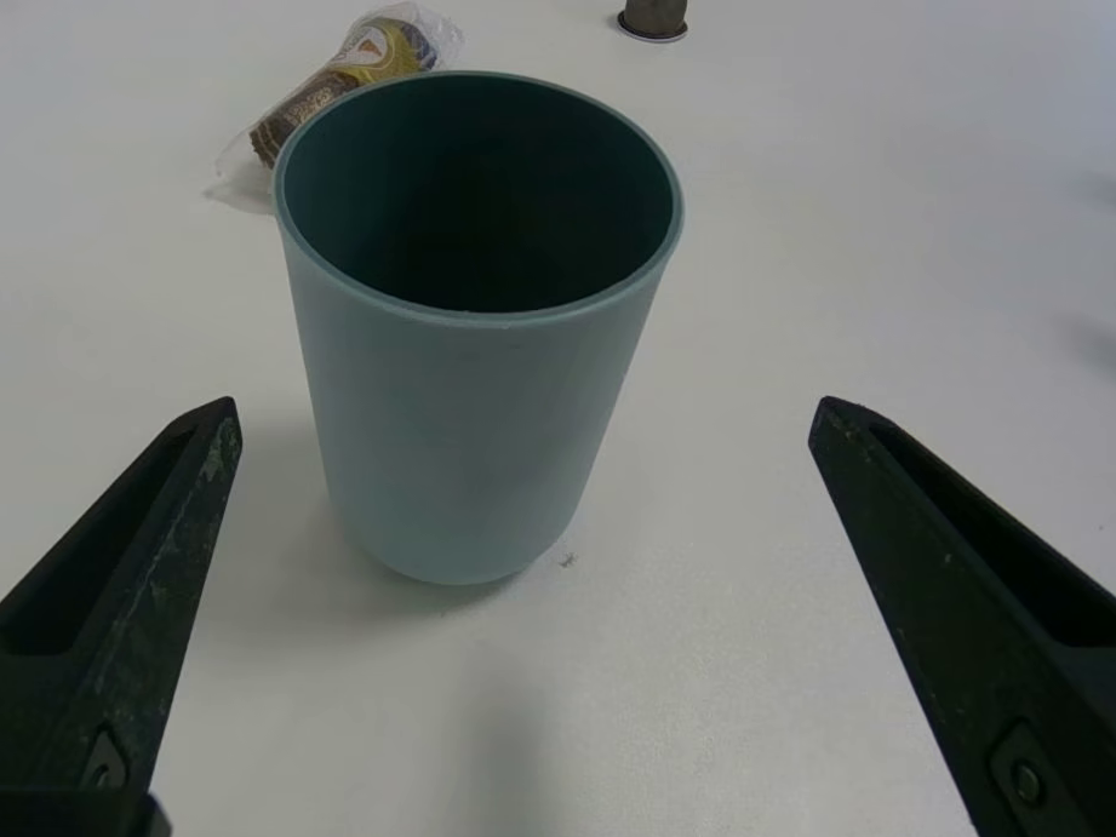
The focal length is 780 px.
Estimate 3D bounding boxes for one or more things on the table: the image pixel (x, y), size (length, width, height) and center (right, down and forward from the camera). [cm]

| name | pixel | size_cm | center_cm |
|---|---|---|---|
| gray-green plastic cup | [476, 262] | [7.0, 6.9, 10.2] | [-2.1, -1.0, 17.6] |

